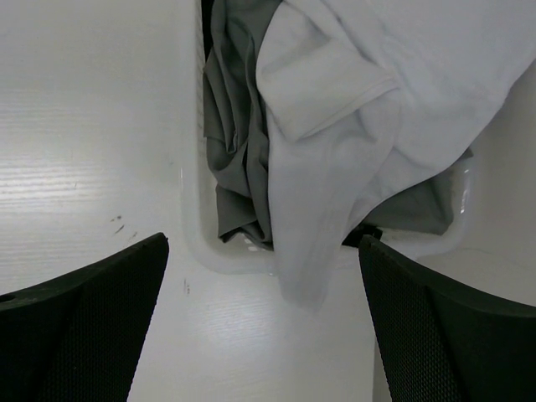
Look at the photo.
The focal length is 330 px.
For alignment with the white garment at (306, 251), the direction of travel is right.
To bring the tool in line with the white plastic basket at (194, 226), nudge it left.
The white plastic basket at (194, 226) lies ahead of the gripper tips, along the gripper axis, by 5.4 centimetres.
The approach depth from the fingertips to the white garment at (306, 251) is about 5.1 centimetres.
